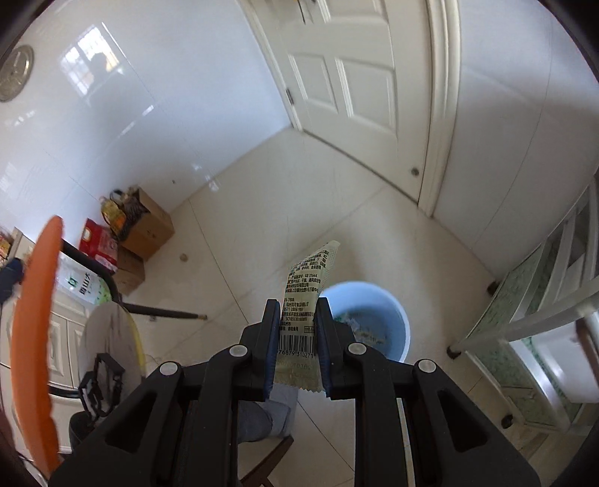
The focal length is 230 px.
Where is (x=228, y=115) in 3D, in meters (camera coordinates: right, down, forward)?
(-0.356, -0.727, 1.103)

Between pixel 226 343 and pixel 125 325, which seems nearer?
pixel 125 325

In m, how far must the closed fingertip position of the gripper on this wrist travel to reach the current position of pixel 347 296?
0.456

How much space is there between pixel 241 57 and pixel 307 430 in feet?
5.387

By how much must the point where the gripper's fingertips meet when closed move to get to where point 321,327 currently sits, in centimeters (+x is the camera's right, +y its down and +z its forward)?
(1.1, -0.3, -3.7)

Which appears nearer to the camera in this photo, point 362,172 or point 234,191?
point 362,172

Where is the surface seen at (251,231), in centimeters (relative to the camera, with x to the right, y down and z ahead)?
(-18.8, -6.9, 102.2)

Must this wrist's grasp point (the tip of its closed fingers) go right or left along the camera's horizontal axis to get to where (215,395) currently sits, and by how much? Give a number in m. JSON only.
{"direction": "left", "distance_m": 0.023}

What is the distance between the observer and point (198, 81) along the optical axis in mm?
867

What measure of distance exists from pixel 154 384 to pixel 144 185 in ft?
4.414

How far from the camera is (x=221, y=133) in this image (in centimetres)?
115.6

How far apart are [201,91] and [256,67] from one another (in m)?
0.325

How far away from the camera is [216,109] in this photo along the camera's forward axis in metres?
1.038

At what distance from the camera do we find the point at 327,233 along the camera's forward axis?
0.900m

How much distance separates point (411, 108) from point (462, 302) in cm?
64.4

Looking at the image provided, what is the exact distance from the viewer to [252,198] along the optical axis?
112.6cm

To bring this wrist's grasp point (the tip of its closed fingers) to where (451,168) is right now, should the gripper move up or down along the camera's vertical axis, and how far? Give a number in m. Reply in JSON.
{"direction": "up", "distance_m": 0.272}

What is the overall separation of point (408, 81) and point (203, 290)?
1.079 m

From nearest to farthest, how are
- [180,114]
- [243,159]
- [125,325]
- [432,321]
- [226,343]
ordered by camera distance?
[125,325] → [432,321] → [226,343] → [180,114] → [243,159]

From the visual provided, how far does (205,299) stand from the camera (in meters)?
0.919

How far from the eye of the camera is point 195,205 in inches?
49.24

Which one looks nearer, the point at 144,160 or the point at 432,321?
the point at 432,321

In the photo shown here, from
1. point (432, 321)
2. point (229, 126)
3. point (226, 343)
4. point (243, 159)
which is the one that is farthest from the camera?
point (243, 159)

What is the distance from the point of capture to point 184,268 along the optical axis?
40.99 inches

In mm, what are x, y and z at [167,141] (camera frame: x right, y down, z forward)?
(-663, -556, 999)

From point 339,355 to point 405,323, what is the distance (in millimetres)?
439

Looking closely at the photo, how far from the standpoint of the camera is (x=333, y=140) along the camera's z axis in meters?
1.095
